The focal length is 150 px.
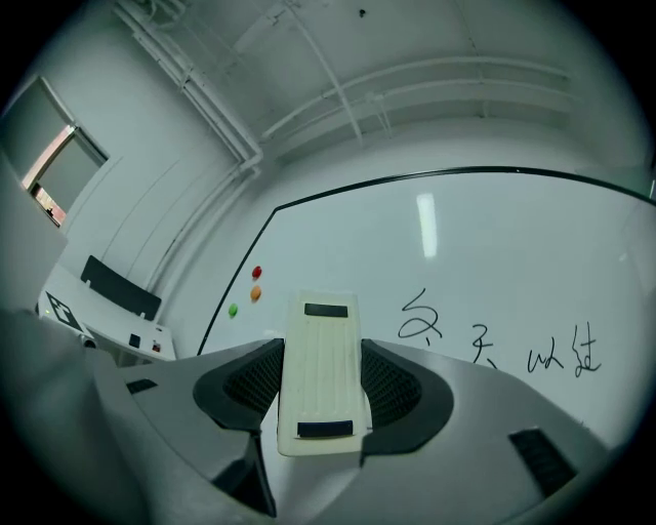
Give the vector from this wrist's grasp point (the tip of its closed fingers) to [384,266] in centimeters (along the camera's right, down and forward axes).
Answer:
(8.3, -4.8, 9.0)

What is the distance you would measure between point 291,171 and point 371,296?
2.047 meters

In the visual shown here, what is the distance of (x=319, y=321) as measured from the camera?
0.318ft

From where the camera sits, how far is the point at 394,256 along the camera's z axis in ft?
0.643

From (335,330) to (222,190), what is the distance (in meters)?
2.020

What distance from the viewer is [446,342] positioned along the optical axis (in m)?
0.117

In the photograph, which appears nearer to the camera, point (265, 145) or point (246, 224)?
point (246, 224)

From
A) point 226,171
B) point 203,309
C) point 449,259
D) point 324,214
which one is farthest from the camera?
point 226,171

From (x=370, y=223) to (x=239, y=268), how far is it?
0.380 metres

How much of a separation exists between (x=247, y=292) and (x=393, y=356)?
0.339 m

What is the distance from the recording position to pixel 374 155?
1074 millimetres

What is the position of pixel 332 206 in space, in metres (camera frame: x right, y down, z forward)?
(0.012, -0.124, 0.332)

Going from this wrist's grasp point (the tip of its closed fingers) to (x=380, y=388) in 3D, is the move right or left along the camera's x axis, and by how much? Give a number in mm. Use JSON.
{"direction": "right", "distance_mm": 35}

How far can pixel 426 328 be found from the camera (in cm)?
13.4

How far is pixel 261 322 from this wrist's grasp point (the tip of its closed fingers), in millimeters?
193

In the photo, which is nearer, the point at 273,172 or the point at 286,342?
the point at 286,342

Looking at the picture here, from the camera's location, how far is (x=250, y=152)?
143.4 centimetres

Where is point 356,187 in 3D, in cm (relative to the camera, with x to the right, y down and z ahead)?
(6.6, -17.1, 32.8)

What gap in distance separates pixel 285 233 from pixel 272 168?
7.183 feet

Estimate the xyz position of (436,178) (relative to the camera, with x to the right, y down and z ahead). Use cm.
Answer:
(19.5, -14.9, 22.3)

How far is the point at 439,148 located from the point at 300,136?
60.66 inches

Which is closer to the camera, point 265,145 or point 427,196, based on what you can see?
point 427,196

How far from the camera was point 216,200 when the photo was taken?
146.9 cm

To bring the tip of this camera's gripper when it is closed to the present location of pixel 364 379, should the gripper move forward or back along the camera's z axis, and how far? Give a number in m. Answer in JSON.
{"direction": "back", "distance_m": 0.025}

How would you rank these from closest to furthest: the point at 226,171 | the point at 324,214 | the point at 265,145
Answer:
the point at 324,214, the point at 226,171, the point at 265,145

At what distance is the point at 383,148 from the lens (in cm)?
109.3

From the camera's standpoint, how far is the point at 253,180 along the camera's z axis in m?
1.751
